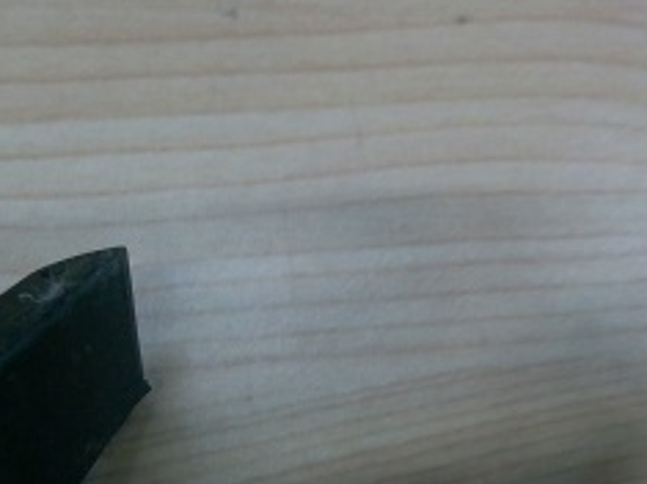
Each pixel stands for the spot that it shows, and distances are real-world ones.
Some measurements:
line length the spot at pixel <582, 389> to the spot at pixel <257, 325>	5.9 cm
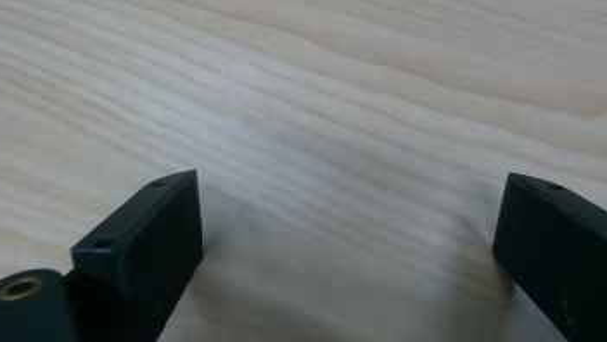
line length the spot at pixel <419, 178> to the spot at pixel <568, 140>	5.1 cm
